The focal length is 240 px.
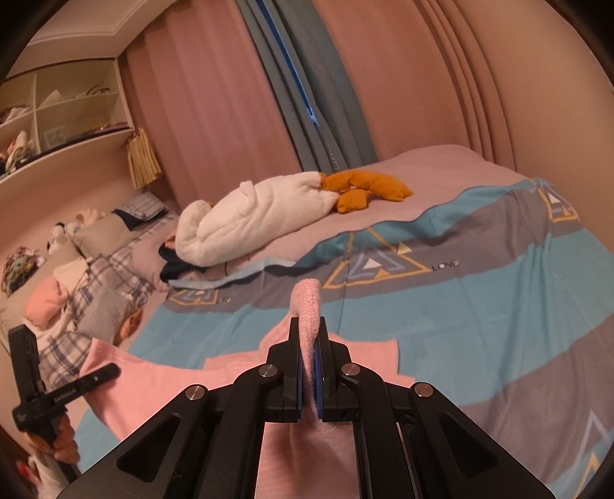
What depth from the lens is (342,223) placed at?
57.7 cm

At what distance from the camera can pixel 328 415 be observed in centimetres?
6.6

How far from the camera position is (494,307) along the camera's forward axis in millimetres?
282

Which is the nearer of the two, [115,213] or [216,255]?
[216,255]

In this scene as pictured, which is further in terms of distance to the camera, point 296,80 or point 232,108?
point 232,108

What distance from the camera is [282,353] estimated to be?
0.089 metres

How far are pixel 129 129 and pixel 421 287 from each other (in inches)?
75.19

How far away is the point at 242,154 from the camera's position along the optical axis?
1297 mm

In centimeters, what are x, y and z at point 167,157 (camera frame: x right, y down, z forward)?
(-99.1, -75.7, 134.7)

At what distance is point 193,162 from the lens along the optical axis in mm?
1366

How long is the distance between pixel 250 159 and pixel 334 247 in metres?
1.021

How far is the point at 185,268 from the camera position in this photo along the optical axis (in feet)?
2.566

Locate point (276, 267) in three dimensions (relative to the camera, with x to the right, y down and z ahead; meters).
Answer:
(-0.080, 0.009, 0.612)

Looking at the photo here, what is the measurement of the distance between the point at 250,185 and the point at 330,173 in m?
0.656

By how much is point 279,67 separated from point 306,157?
0.560 m

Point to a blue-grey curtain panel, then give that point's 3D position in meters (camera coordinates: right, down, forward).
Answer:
(307,88), at (0.003, -0.896, 0.975)

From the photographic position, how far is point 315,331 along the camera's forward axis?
10.1 cm

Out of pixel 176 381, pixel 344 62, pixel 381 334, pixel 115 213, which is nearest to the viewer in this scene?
pixel 176 381
